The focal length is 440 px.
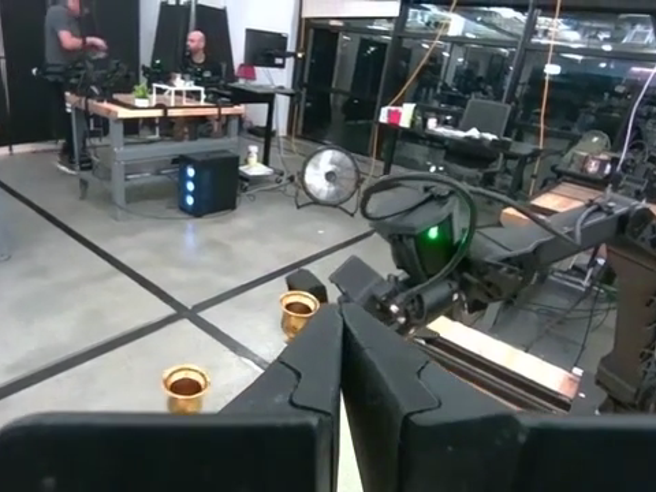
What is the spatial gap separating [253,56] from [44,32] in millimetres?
1937

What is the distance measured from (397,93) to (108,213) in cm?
312.7

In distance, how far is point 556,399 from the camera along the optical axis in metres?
0.821

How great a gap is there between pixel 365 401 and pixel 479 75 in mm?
4910

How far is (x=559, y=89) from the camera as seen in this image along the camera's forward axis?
162.87 inches

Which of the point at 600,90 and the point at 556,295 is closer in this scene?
the point at 556,295

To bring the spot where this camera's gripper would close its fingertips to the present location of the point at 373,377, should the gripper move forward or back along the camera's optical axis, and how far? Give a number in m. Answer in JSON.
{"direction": "back", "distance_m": 0.036}

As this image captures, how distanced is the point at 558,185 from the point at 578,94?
6.441ft

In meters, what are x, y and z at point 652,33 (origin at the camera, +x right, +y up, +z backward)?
(2.624, 1.722, -3.734)

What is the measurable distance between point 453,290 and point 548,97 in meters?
4.434

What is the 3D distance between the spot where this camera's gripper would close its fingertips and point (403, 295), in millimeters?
281

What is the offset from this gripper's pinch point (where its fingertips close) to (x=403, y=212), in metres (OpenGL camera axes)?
(0.065, 0.051, -0.302)

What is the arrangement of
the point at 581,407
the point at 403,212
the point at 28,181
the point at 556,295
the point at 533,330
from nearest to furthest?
the point at 403,212, the point at 581,407, the point at 533,330, the point at 556,295, the point at 28,181

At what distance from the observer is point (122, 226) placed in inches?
126.36

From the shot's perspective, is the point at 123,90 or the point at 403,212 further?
the point at 123,90

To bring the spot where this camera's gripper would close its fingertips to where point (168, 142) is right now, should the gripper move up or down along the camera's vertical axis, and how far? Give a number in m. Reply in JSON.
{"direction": "up", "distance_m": 0.830}

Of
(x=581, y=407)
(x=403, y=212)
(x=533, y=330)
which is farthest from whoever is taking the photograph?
(x=533, y=330)

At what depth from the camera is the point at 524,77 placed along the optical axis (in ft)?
13.899

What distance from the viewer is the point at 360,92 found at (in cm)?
494.8

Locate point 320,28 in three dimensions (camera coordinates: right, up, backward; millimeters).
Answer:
(-93, 2437, -4955)

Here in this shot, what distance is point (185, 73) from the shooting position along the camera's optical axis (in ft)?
11.252

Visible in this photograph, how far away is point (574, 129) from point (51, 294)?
172.70 inches

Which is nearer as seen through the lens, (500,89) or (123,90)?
(123,90)

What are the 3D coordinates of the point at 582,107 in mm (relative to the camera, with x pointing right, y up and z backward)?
(2276, 1242, -4088)

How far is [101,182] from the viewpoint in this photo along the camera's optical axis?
358.9cm

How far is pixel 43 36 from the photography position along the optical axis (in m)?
3.986

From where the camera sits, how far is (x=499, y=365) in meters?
0.896
